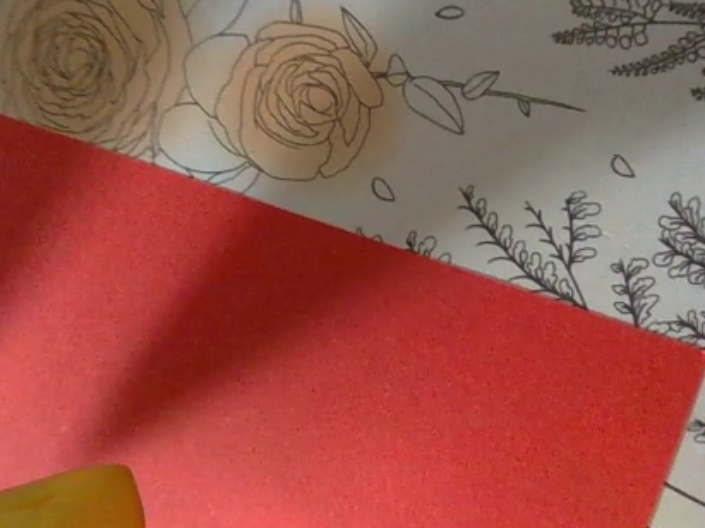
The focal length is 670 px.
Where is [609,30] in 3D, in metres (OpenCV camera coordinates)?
(0.039, -0.036, 0.096)

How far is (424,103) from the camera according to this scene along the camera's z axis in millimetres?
106

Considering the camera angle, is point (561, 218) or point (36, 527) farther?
point (561, 218)

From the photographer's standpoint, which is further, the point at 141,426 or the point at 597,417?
the point at 141,426

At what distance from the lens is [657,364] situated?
0.099 metres

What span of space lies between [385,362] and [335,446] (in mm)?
17

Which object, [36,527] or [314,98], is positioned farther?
[314,98]

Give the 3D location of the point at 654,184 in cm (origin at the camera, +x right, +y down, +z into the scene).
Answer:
(4.6, -1.2, 9.7)

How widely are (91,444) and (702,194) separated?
11.5 cm

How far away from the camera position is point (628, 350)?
10.0cm

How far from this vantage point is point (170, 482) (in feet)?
0.412

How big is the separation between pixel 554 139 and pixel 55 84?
0.088 m

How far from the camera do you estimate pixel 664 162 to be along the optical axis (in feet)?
0.315

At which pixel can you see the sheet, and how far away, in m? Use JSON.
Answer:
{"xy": [325, 431], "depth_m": 0.115}

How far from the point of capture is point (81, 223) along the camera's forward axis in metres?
0.126

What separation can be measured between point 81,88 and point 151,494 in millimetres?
74

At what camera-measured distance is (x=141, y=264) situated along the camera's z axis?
12.3 centimetres

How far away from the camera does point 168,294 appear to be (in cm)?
12.2
